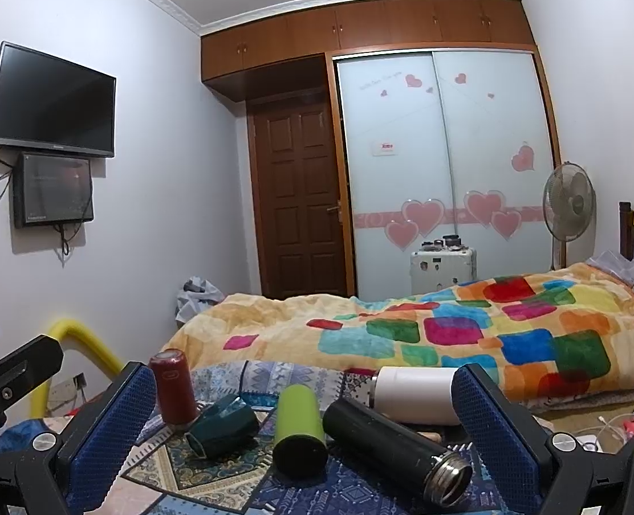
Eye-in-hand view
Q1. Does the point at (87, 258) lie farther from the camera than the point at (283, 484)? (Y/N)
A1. Y

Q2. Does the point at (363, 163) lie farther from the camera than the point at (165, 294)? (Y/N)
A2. Y

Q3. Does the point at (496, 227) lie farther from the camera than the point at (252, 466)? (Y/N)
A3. Y

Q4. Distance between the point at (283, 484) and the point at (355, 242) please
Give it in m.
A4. 2.07

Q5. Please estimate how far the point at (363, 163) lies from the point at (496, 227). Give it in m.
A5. 0.98

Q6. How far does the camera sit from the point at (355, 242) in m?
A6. 2.36

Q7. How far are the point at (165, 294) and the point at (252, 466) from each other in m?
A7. 1.77

